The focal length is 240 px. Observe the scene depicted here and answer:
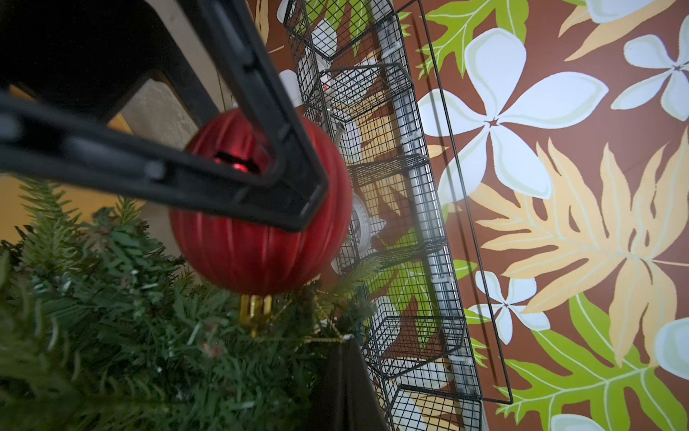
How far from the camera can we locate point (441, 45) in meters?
0.368

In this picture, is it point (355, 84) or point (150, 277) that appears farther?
point (355, 84)

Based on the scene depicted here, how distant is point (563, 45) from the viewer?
300mm

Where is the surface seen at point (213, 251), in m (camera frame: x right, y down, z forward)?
(-0.034, 0.009, 0.063)

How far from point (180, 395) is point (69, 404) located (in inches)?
1.71

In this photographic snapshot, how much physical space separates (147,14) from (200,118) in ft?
0.111

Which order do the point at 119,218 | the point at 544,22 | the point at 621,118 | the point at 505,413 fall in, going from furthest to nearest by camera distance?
the point at 505,413 > the point at 544,22 > the point at 621,118 > the point at 119,218

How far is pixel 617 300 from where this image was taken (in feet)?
0.972

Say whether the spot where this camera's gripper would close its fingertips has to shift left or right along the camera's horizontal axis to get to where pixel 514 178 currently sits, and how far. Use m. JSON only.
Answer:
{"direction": "right", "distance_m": 0.239}

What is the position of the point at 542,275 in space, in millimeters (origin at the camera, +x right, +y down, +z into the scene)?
(273, 77, 331)

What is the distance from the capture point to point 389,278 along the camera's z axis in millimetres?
441

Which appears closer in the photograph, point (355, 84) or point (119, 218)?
point (119, 218)

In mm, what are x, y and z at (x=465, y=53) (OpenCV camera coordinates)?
(179, -220, 353)

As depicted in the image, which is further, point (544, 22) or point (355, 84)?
point (355, 84)

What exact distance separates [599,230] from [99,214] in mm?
460

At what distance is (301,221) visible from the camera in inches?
2.30

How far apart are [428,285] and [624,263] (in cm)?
23.5

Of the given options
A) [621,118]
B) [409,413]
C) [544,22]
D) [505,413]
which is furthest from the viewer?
[409,413]

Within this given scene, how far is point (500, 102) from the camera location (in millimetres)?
337

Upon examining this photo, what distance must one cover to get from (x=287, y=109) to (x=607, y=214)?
413mm

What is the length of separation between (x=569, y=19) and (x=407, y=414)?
0.612 meters

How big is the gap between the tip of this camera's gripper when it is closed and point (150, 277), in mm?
89

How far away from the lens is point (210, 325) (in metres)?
0.090

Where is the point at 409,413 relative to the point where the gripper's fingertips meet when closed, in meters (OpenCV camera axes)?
(0.123, 0.293, 0.352)

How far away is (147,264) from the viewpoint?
10.2 centimetres

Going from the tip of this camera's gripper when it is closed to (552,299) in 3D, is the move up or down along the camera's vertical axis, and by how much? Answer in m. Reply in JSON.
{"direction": "down", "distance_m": 0.057}

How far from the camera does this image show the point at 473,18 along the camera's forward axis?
13.56 inches
